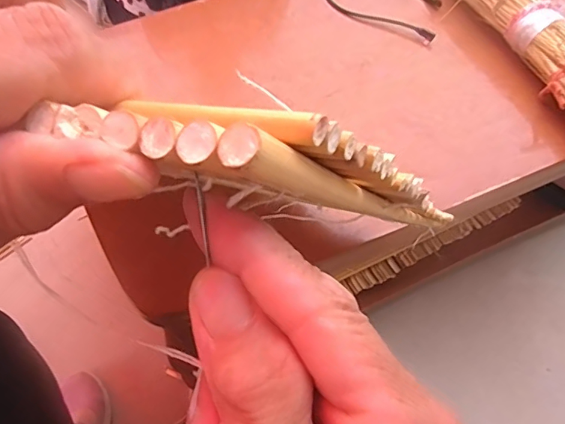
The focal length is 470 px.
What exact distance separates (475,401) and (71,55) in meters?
0.91

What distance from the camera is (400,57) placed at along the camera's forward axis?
0.78 m

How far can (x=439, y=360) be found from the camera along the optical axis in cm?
88.0

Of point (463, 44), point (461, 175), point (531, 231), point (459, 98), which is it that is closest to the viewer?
point (461, 175)

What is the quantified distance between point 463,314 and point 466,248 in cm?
13.8

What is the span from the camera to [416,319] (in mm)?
917

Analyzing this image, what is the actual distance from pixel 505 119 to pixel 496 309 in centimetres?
41.3

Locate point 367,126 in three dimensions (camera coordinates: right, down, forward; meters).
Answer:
(0.121, -0.118, 0.682)

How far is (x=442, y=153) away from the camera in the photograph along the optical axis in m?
0.64

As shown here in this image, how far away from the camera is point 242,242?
11.2cm

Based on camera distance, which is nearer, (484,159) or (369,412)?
(369,412)

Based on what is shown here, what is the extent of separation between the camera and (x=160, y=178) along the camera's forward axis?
10.0 centimetres

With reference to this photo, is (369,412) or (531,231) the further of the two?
(531,231)

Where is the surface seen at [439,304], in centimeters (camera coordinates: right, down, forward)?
(31.4, 18.8, 92.9)

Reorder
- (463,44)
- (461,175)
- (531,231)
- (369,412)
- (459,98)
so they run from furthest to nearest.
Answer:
(531,231) → (463,44) → (459,98) → (461,175) → (369,412)

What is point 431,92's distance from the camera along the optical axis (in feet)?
2.38

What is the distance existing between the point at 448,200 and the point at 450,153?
3.43 inches

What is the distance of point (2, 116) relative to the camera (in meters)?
0.09

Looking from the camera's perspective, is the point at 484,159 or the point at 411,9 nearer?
the point at 484,159

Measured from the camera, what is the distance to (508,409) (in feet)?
2.68

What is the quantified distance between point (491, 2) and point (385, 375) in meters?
0.81

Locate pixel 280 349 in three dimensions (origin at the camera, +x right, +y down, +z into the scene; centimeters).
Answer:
(-0.1, 3.4, 11.1)

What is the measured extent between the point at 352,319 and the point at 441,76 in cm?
71.4
